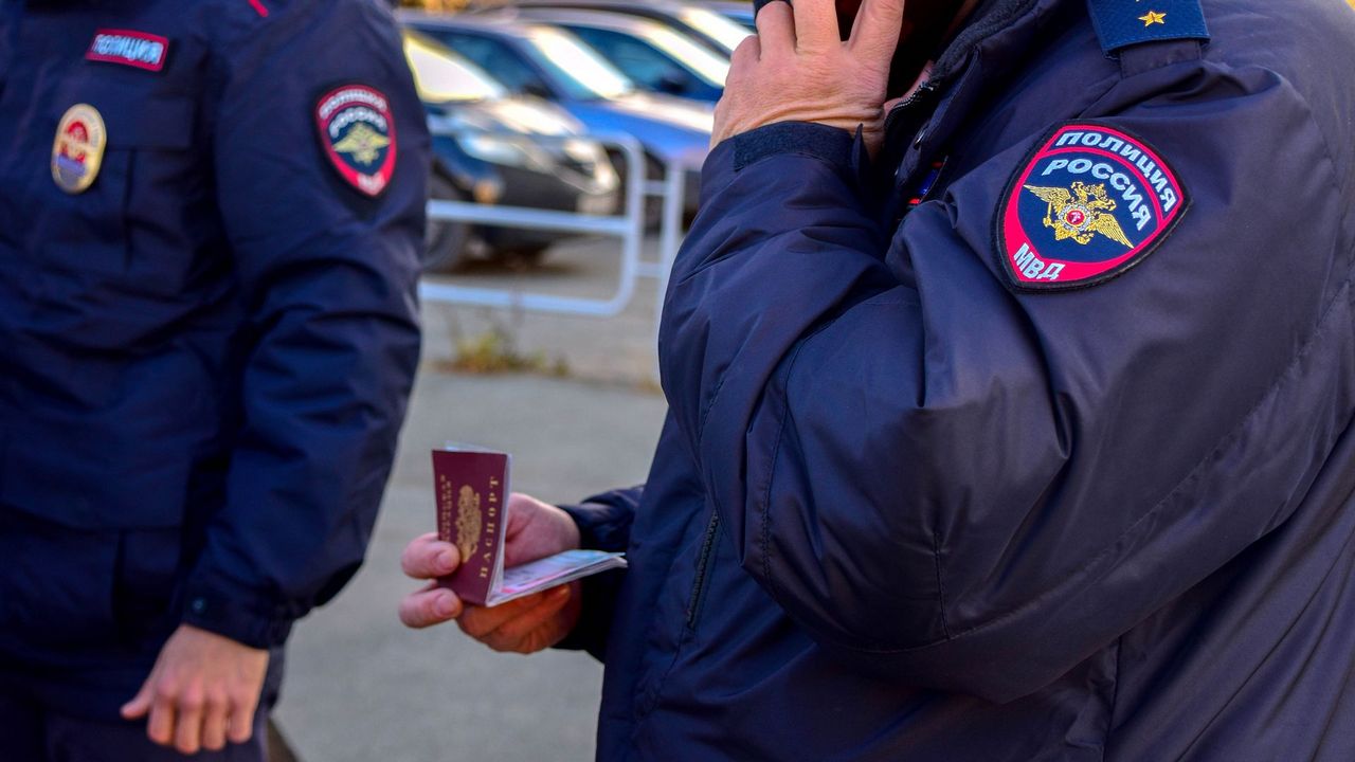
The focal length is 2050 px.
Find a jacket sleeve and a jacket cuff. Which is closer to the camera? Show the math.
Jacket sleeve: at (603, 586), depth ~ 156.4 cm
Jacket cuff: at (784, 145), depth ~ 125.5 cm
Depths: 125.5 < 156.4
Answer: jacket cuff
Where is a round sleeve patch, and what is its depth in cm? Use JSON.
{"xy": [1085, 209], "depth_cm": 112.1}
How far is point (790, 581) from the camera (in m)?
1.159
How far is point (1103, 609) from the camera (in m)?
1.136
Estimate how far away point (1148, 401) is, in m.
1.106
